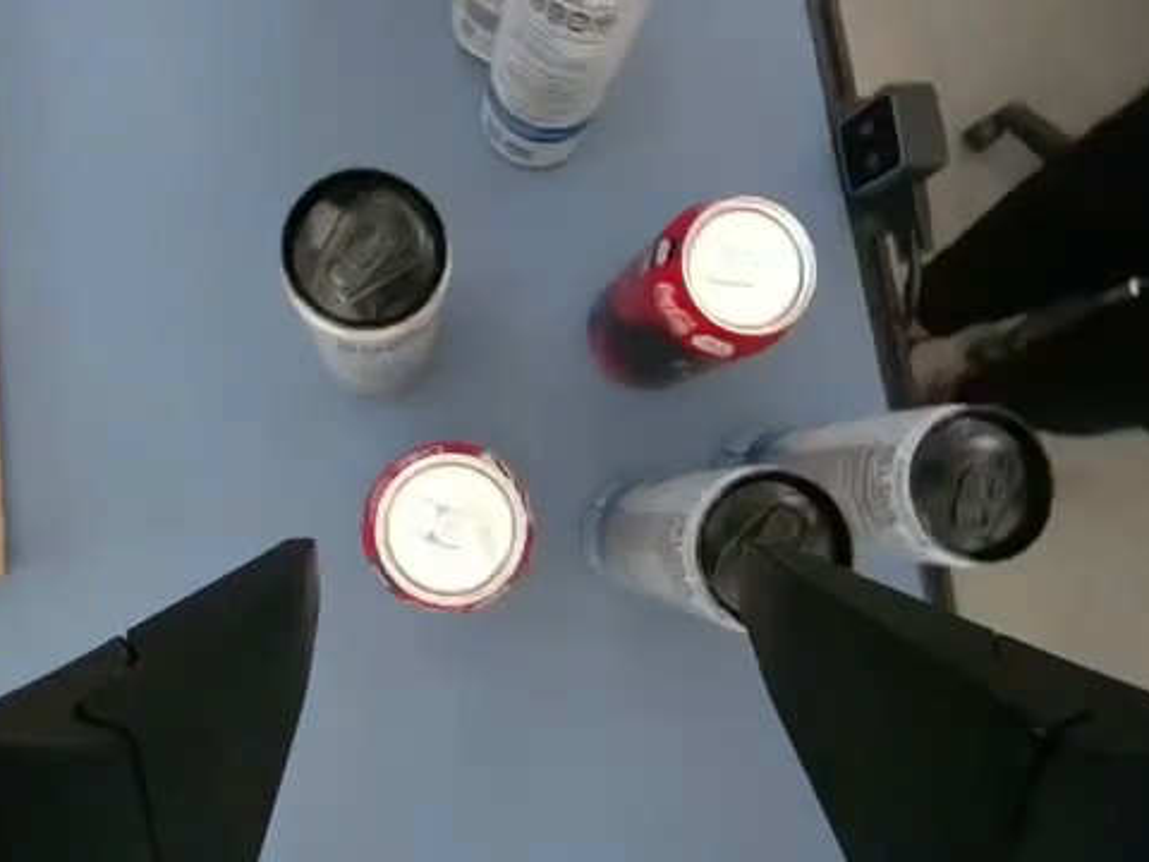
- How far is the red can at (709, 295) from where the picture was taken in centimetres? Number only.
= 29.5
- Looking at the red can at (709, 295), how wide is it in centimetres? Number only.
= 5.9
